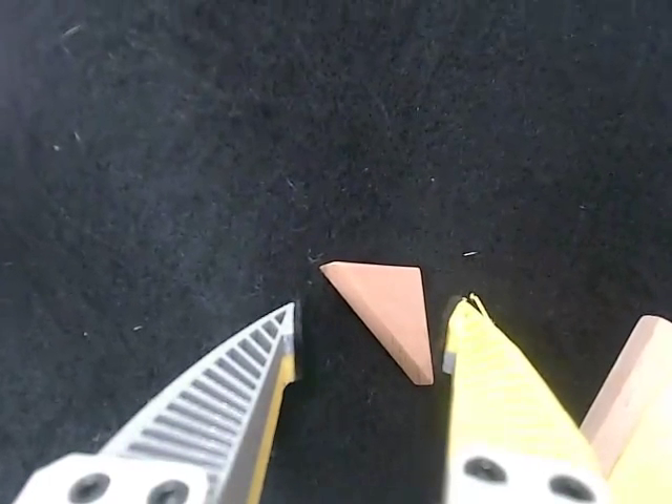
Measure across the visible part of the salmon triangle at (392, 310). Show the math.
Real size ≈ 2.4 cm
Endpoints: (369, 330), (423, 286)
Size in the image = sqrt((423 - 369)^2 + (330 - 286)^2) = 70 px
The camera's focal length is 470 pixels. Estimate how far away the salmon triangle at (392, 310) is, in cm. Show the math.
Distance = focal length * real size / size in the image = 470 * 2.4 / 70 = 16.1 cm
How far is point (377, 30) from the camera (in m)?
0.171
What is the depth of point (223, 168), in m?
0.166
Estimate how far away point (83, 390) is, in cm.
16.0
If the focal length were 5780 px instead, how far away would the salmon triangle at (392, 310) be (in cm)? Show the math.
Distance = focal length * real size / size in the image = 5780 * 2.4 / 70 = 198.2 cm
